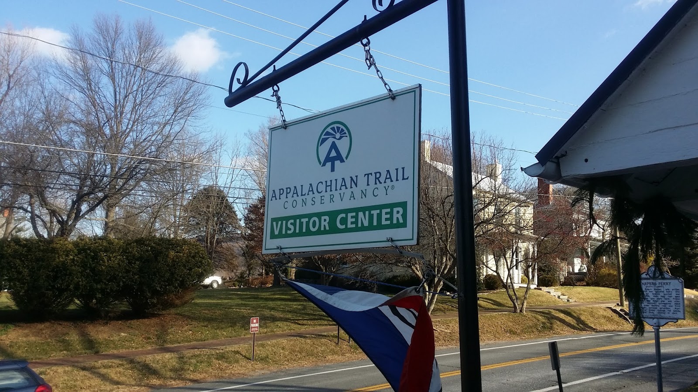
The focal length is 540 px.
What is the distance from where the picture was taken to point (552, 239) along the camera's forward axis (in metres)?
25.5

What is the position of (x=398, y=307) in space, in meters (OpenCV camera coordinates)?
(0.33, 0.75, 3.65)

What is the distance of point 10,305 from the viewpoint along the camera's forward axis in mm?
19953

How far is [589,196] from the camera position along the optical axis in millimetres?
3961

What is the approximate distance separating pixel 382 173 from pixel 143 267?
16075 mm

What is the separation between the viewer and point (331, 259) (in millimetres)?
27531

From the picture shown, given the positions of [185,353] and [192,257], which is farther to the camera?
[192,257]

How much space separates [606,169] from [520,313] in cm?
2385

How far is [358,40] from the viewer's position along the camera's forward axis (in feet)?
14.2

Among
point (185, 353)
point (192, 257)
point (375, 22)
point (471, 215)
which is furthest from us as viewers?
point (192, 257)

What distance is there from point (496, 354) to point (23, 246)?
15.0m

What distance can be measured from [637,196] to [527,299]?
2638 centimetres

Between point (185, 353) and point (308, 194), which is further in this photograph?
point (185, 353)

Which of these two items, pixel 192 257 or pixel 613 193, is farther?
pixel 192 257

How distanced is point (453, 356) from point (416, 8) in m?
14.4

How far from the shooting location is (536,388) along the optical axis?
11.6 meters

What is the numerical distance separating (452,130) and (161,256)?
16601 millimetres

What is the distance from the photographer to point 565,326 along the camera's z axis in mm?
25734

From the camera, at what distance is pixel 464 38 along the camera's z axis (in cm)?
364

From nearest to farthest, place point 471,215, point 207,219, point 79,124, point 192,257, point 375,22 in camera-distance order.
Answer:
point 471,215 → point 375,22 → point 192,257 → point 79,124 → point 207,219

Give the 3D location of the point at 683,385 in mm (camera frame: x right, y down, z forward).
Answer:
(7425, 4204, 12055)

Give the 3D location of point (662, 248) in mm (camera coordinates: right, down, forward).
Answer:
(2613, 438, 4531)

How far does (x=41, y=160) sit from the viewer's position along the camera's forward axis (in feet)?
70.6
